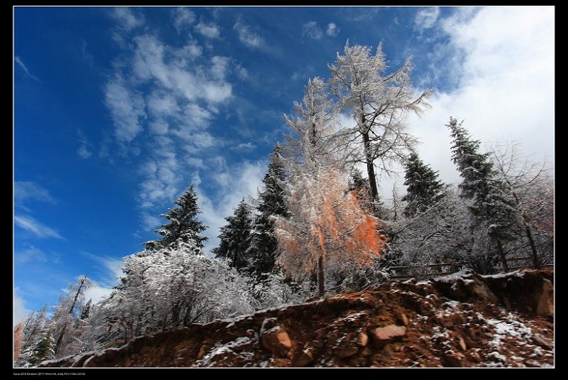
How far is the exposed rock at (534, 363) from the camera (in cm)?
529.7
